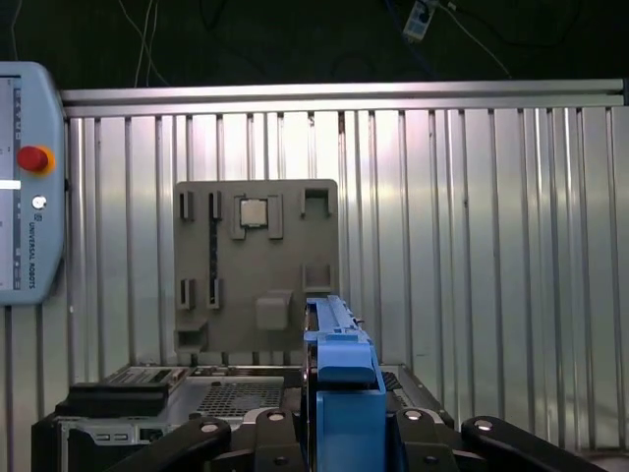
Weighing the teach pendant at pixel (28, 187) against point (105, 407) for camera distance, the nearer is point (105, 407).
The disk at pixel (343, 363) lies at roughly 12 centimeters from the camera.
The estimated depth of point (613, 192) from the camera is 52 centimeters.
Point (183, 316) lies at roughly 49 centimeters from the camera.
From where the picture was taken, point (478, 133) is about 52 centimeters away.
Measured from the camera, the closer of point (319, 15) and point (32, 383) is point (32, 383).
The depth at point (377, 42) is 134 centimeters.
